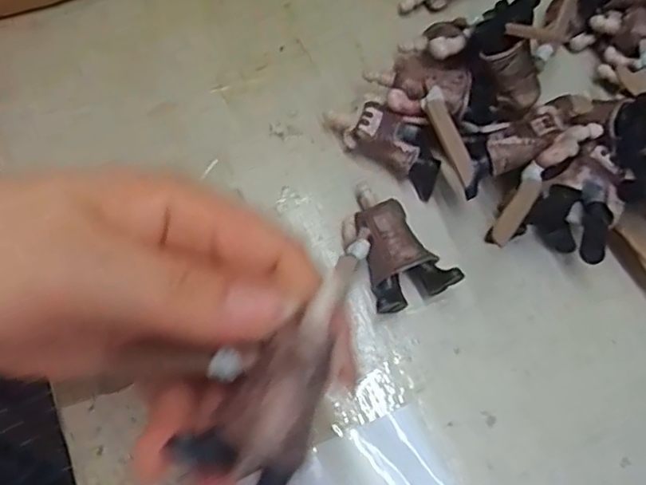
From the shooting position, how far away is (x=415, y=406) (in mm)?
253

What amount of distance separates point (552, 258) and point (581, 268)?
0.014 meters

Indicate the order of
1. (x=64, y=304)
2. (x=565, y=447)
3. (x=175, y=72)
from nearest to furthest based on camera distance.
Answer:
1. (x=64, y=304)
2. (x=565, y=447)
3. (x=175, y=72)

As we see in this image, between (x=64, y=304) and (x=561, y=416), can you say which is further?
(x=561, y=416)

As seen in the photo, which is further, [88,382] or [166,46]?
[166,46]

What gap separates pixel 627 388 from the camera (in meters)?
0.256

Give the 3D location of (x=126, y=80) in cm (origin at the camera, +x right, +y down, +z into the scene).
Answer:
(-9.9, -8.2, 30.7)

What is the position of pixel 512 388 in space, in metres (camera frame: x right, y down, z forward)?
(0.080, 0.062, 0.256)

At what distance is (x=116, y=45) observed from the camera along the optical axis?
31.7 cm

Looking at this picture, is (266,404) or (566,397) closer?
(266,404)

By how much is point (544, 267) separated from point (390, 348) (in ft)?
0.259

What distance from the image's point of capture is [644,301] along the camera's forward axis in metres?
0.269

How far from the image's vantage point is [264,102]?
30.1 centimetres

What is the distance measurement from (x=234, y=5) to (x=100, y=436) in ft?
0.723

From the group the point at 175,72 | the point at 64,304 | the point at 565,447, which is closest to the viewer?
the point at 64,304

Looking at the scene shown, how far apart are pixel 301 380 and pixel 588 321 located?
165 millimetres

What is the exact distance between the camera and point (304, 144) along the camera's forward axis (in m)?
0.295

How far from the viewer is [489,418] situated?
25.3cm

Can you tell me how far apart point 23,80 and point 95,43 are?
4.0 centimetres

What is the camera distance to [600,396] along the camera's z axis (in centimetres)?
25.4

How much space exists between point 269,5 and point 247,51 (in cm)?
2.9

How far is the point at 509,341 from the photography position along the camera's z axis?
26.2 cm

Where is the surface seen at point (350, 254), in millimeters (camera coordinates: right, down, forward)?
(12, 5, 257)
